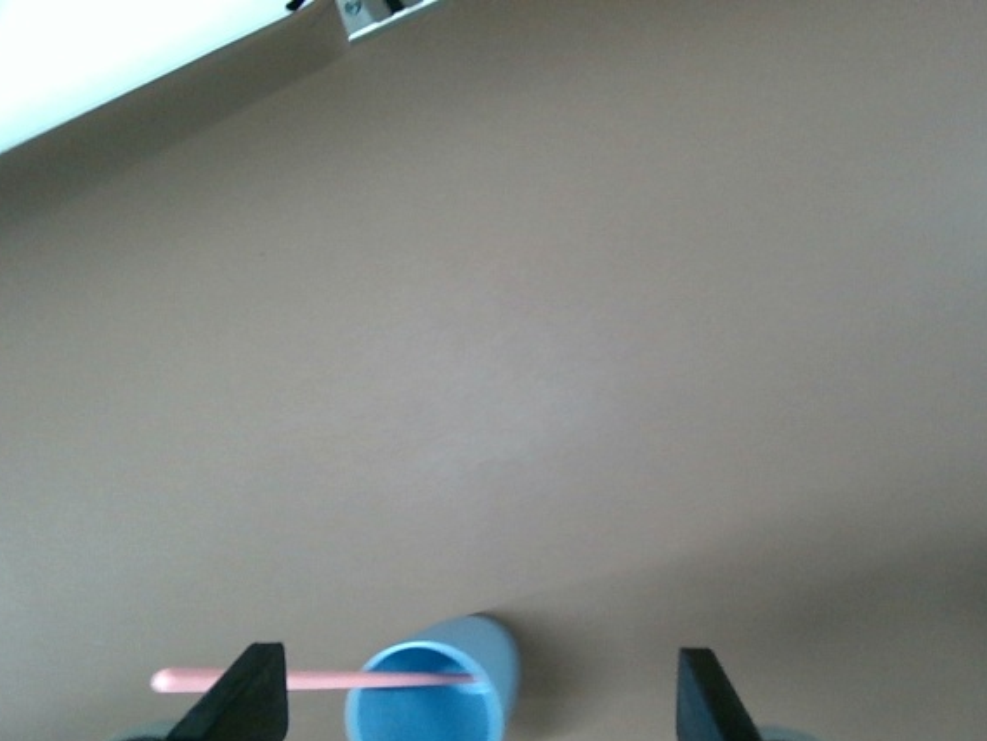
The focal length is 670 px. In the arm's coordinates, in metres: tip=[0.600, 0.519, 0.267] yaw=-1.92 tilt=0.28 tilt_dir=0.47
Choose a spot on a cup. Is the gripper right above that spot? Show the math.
Cup: at (431, 724)
Going straight down, the gripper lands at: (600, 543)
Error right in the picture ≈ -0.093 m
Error up in the picture ≈ -0.098 m
Picture right, in the arm's axes = (cos(yaw), sin(yaw)) = (cos(-1.92), sin(-1.92)) = (-0.342, -0.940)
Picture up, in the arm's axes = (-sin(yaw), cos(yaw)) = (0.940, -0.342)
Move = error right × picture right + error up × picture up = -0.093 × (-0.342, -0.940) + (-0.098) × (0.940, -0.342) = (-0.060, 0.121) m
Target = tip + move = (0.600, 0.519) + (-0.060, 0.121) = (0.540, 0.640) m
Distance to move = √((-0.060)² + 0.121²) = 0.135 m
Lined up (within 0.02 m)? 0.135 ≥ 0.02, so no
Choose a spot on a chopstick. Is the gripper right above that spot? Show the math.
Chopstick: at (330, 681)
Going straight down, the gripper lands at: (600, 543)
Error right in the picture ≈ -0.121 m
Error up in the picture ≈ -0.055 m
Picture right, in the arm's axes = (cos(yaw), sin(yaw)) = (cos(-1.92), sin(-1.92)) = (-0.342, -0.940)
Picture up, in the arm's axes = (-sin(yaw), cos(yaw)) = (0.940, -0.342)
Move = error right × picture right + error up × picture up = -0.121 × (-0.342, -0.940) + (-0.055) × (0.940, -0.342) = (-0.010, 0.133) m
Target = tip + move = (0.600, 0.519) + (-0.010, 0.133) = (0.590, 0.652) m
Distance to move = √((-0.010)² + 0.133²) = 0.133 m
Lined up (within 0.02 m)? 0.133 ≥ 0.02, so no
